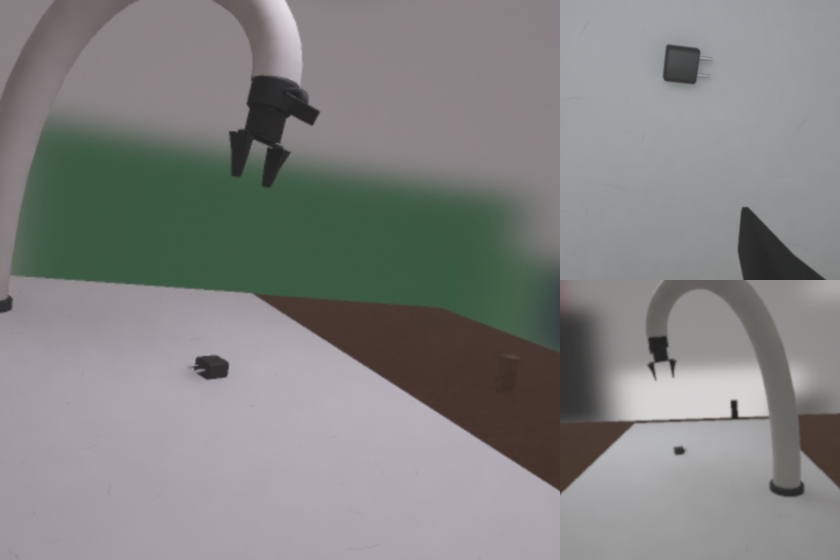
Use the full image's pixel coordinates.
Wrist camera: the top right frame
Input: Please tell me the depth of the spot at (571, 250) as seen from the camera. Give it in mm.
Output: 433
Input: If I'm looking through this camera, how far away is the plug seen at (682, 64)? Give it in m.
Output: 0.349
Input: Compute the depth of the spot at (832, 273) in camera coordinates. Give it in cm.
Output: 52.6
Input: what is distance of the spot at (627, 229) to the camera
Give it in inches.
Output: 17.2
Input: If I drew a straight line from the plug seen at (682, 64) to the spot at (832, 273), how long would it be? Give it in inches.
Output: 16.1
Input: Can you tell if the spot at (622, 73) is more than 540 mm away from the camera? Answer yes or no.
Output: no
